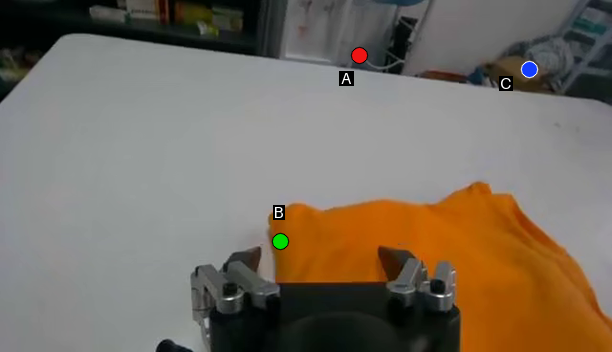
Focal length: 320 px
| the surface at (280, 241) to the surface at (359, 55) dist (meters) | 1.944 |
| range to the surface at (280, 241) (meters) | 0.246 |
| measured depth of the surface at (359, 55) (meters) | 1.975 |
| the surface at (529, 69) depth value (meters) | 2.077 |
